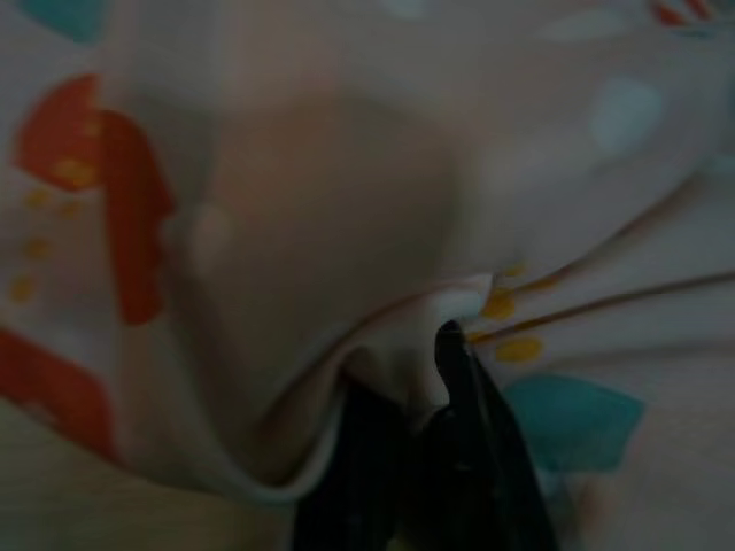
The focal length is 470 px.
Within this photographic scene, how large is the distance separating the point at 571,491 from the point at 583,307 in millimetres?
33

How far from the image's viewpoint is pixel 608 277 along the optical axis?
87 millimetres

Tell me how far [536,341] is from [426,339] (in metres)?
0.03

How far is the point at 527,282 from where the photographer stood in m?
0.09

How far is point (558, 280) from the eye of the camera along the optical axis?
8.7 centimetres

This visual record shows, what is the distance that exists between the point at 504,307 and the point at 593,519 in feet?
0.13

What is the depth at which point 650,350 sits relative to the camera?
3.42 inches

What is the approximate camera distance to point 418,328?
7.4cm

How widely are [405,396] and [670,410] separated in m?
0.05

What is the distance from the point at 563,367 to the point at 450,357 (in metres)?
0.03

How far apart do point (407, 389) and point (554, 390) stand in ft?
0.11

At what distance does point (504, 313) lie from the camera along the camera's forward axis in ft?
0.29

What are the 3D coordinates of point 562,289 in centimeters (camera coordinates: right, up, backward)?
(3.5, -0.3, -8.7)

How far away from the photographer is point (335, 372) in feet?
0.23

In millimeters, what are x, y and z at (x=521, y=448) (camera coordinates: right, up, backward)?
(22, -25, -68)

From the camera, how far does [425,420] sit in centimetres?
7.4

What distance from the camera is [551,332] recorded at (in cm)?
8.8

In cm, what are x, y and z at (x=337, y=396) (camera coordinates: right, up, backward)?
(-0.5, -1.8, -6.9)
